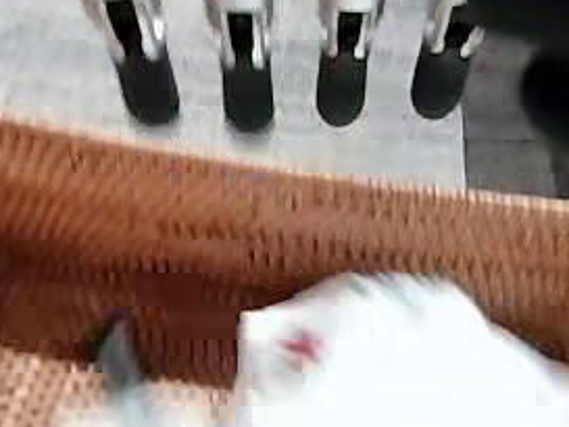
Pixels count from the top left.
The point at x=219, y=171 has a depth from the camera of 12.6 inches.
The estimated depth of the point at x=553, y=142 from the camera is 2.7 inches.
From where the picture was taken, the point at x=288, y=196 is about 12.6 inches away.
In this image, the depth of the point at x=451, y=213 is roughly 12.2 inches.
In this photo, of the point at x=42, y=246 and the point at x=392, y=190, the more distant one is the point at x=42, y=246.
